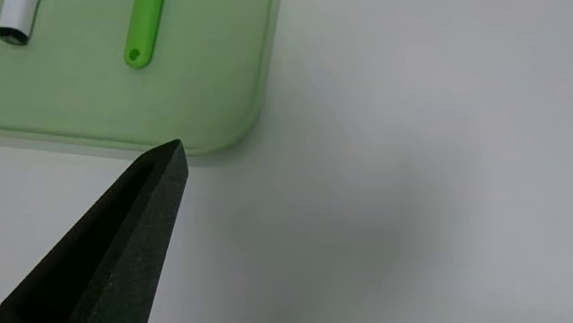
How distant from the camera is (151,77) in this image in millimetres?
307

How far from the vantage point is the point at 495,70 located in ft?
0.898

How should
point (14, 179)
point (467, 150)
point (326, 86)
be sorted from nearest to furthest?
point (467, 150), point (326, 86), point (14, 179)

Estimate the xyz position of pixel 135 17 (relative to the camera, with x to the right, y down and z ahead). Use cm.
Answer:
(-7.9, -7.6, 30.4)

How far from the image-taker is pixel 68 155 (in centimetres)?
30.7

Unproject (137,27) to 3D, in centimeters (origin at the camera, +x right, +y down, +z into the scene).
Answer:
(-7.7, -7.0, 30.3)

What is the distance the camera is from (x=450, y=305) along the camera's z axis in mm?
253

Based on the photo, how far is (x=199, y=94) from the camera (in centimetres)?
29.9

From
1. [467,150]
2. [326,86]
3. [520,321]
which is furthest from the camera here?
[326,86]

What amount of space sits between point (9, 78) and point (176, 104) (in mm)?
98

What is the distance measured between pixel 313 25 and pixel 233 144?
0.077 meters

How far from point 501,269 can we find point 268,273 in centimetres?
11.3

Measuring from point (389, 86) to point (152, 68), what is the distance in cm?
12.8

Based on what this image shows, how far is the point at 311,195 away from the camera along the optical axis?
10.93 inches

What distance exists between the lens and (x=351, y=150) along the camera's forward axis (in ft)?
0.914

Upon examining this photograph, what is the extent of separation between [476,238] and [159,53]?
0.193 meters

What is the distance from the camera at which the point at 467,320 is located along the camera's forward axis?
0.250 m

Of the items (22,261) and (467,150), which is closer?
(467,150)

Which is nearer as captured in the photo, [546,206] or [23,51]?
[546,206]

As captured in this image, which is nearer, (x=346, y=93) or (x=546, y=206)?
(x=546, y=206)

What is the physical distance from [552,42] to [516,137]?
0.054 m

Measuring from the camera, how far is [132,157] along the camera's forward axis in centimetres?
30.0

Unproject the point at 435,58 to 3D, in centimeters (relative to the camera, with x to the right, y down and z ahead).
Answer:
(7.8, -5.3, 28.1)
